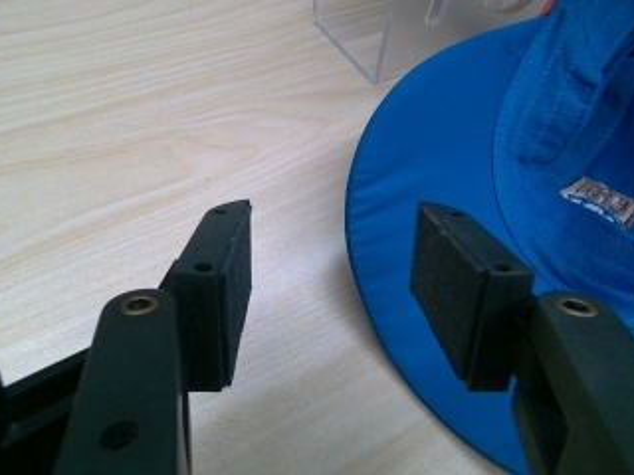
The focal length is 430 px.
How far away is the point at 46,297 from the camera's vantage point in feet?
0.480

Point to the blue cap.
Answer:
(599,127)

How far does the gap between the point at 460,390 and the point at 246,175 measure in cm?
11.7

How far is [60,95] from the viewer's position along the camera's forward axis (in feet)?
0.665

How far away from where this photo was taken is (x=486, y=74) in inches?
6.86

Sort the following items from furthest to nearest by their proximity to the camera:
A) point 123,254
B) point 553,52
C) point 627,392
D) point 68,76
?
point 68,76 → point 553,52 → point 123,254 → point 627,392

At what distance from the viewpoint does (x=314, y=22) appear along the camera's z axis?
0.834 feet

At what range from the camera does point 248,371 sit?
0.139 metres

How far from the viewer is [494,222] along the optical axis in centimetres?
17.2

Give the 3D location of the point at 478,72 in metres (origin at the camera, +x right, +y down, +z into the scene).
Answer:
(0.064, -0.066, 0.172)

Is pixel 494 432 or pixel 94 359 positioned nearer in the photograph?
pixel 94 359

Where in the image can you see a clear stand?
(371,38)

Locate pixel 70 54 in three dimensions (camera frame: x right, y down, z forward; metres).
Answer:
(-0.129, -0.096, 0.220)

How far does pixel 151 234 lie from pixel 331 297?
0.073 meters

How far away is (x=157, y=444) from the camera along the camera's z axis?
0.048 m

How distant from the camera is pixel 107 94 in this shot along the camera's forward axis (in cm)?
20.6

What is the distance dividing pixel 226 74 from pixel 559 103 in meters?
0.156

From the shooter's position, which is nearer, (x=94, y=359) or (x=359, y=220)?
(x=94, y=359)

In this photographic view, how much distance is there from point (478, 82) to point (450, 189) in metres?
0.046
